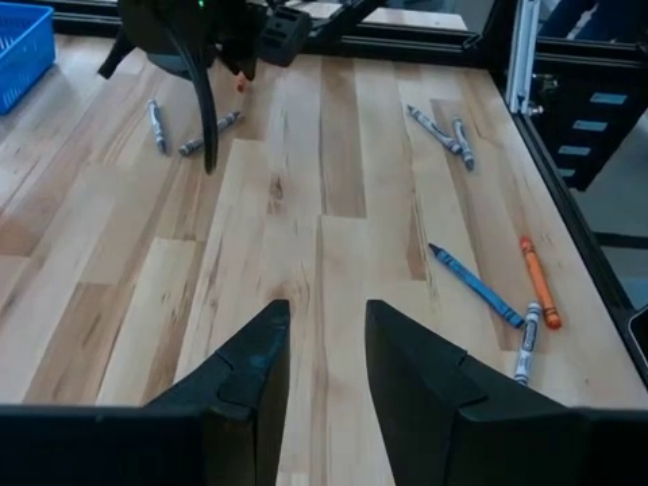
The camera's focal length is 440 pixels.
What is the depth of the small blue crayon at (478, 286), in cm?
33.1
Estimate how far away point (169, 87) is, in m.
0.513
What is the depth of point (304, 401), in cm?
27.5
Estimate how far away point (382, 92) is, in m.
0.531
